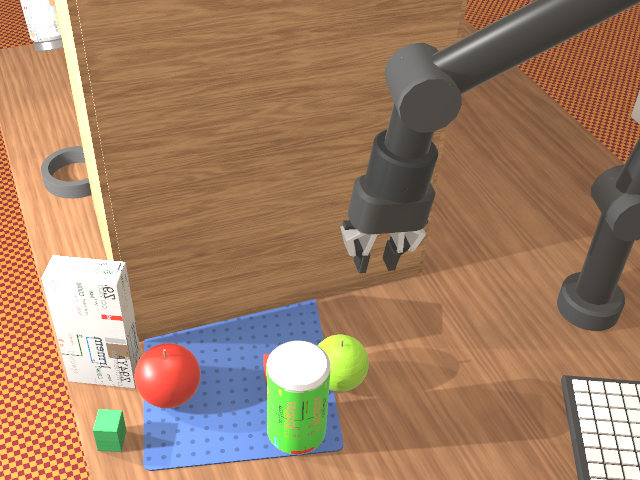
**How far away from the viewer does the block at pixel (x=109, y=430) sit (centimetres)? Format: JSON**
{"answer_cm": 89.8}

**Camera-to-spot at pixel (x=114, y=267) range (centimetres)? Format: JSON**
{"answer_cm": 88.9}

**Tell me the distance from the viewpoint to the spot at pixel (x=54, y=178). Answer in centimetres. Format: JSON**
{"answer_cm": 122.8}

